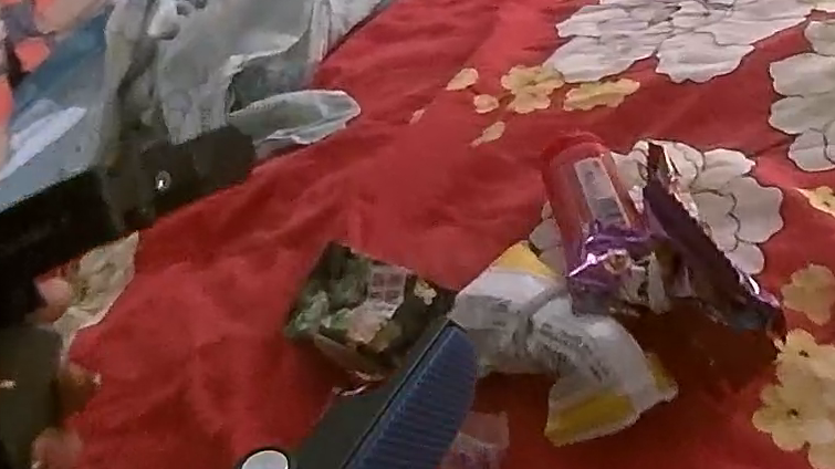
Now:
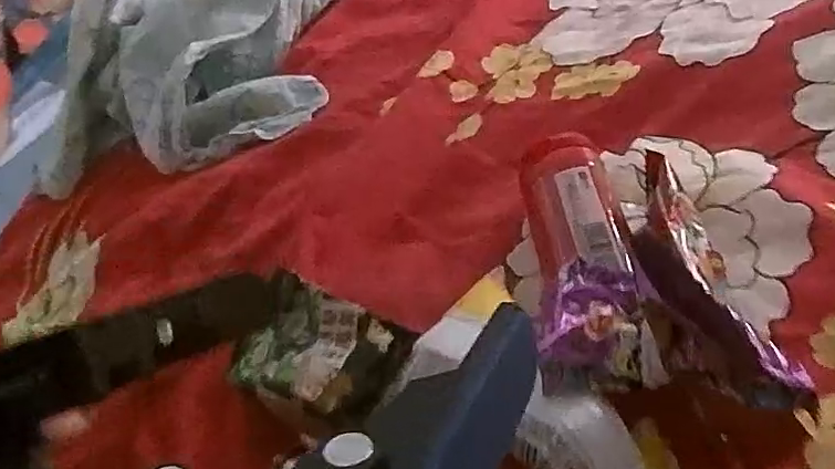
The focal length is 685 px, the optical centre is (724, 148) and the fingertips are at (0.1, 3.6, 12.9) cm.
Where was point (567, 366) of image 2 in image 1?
[591, 291]
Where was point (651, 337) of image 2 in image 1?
[657, 273]
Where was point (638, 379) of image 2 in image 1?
[646, 306]
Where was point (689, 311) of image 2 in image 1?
[689, 246]
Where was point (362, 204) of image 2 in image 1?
[399, 193]
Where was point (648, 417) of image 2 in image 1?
[651, 346]
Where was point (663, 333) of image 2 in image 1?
[666, 265]
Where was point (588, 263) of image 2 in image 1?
[604, 224]
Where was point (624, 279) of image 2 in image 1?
[633, 234]
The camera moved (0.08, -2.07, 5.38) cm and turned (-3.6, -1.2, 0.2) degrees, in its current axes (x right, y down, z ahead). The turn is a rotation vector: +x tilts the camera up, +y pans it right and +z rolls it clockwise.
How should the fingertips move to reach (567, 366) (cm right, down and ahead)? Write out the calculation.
Match in image 1: (591, 291)
Lens distortion: small
With the camera's turn undone = (591, 291) rotated by (3.6, 1.2, -0.2) degrees = (608, 247)
Disparity in y = 247 - 366 = -119 px
Pixels from centre = 247 - 148 = 99 px
Depth = (focal length * move down - pixels from centre * move ahead) / disparity = (685 * (-2.07) - 99 * 5.38) / (-119) = (-1417.95 - 532.62) / (-119) = -1950.57 / (-119) = 16.4 cm
Right of the camera: about -4.0 cm
Down from the camera: about 5.5 cm
Offset = (right, down, depth) - fingertips = (-4.0, 5.5, 16.4) - (0.1, 3.6, 12.9) = (-4.1, 1.9, 3.5) cm
If I closed now, would that point be between the fingertips? no
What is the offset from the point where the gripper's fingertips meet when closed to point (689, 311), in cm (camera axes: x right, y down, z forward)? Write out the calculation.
Match in image 1: (689, 246)
Lens distortion: small
With the camera's turn undone = (689, 246) rotated by (3.6, 1.2, -0.2) degrees = (704, 202)
Disparity in y = 202 - 311 = -109 px
Pixels from centre = 202 - 148 = 54 px
Depth = (focal length * move down - pixels from centre * move ahead) / disparity = (685 * (-2.07) - 54 * 5.38) / (-109) = (-1417.95 - 290.52) / (-109) = -1708.47 / (-109) = 15.7 cm
Right of the camera = (x - centre x) * depth / focal length = (689 - 724) * 15.7 / 685 = -0.8 cm
Down from the camera = (y - centre y) * depth / focal length = (311 - 148) * 15.7 / 685 = 3.7 cm
Offset = (right, down, depth) - fingertips = (-0.8, 3.7, 15.7) - (0.1, 3.6, 12.9) = (-0.9, 0.1, 2.8) cm
If I closed now, would that point be between the fingertips? no
